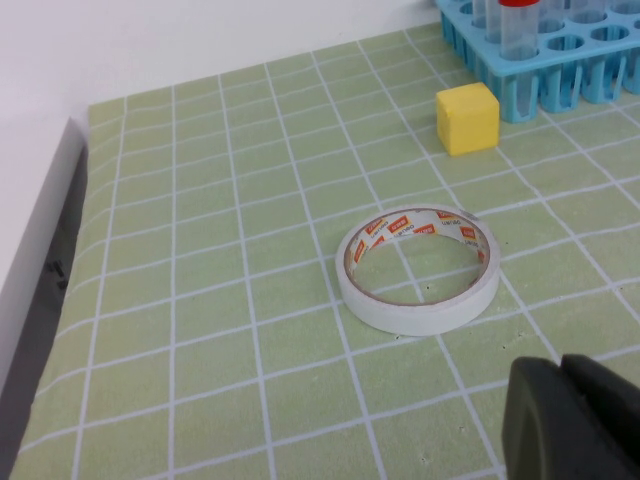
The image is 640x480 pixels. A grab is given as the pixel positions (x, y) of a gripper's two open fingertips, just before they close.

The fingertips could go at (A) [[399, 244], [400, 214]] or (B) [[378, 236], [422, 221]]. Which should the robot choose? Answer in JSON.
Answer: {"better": "A", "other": "too_narrow"}

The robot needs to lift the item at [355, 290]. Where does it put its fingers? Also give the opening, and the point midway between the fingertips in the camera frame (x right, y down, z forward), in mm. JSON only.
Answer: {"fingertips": [[460, 266], [517, 261]], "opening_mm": 31, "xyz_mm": [94, 10, 343]}

